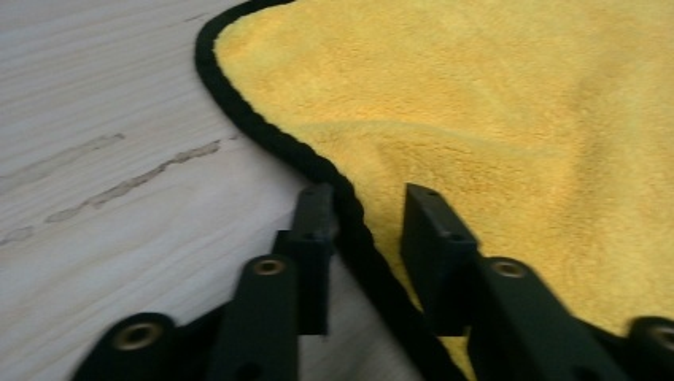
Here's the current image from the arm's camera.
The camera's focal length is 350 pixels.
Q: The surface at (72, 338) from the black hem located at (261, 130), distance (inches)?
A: 3.5 in
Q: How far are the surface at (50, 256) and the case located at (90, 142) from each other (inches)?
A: I can't find the case in this picture.
